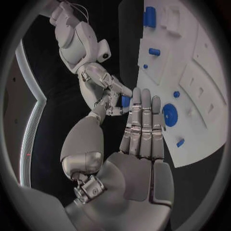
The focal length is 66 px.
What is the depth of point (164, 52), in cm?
12.6
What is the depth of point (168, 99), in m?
0.17
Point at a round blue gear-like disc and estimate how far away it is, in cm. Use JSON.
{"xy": [169, 115], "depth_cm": 16.4}
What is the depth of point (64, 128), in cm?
74.0
